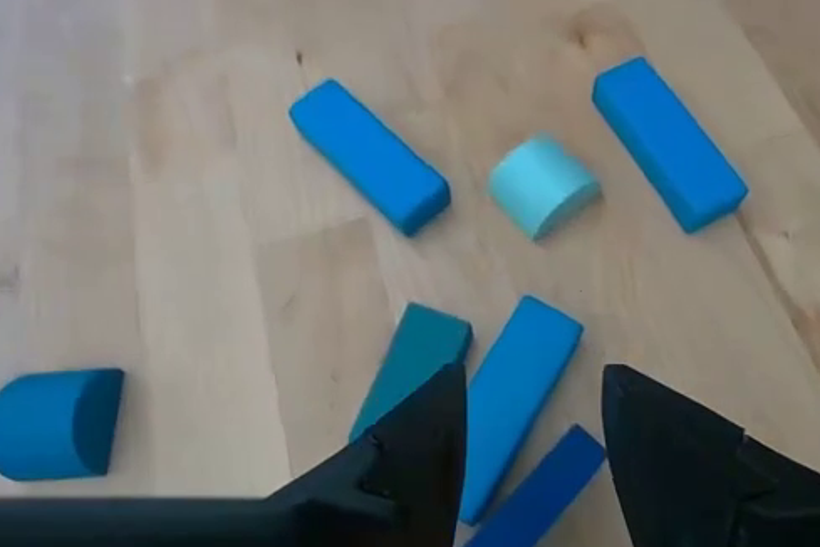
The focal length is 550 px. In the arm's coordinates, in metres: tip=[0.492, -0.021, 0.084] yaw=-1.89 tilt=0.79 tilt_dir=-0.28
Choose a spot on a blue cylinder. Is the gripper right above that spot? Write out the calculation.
Blue cylinder: at (52, 411)
Spot straight below the gripper: (528, 462)
Gap right in the image ≈ -0.155 m
Gap up in the image ≈ 0.013 m
Image right, in the arm's axes = (cos(yaw), sin(yaw)) = (cos(-1.89), sin(-1.89)) = (-0.314, -0.949)
Image up, in the arm's axes = (-sin(yaw), cos(yaw)) = (0.949, -0.314)
Move = gap right × image right + gap up × image up = -0.155 × (-0.314, -0.949) + 0.013 × (0.949, -0.314) = (0.061, 0.143) m
Goal = tip + move = (0.492, -0.021) + (0.061, 0.143) = (0.553, 0.122) m
Distance to move = √(0.061² + 0.143²) = 0.155 m
Lined up (within 0.02 m)? 0.155 ≥ 0.02, so no
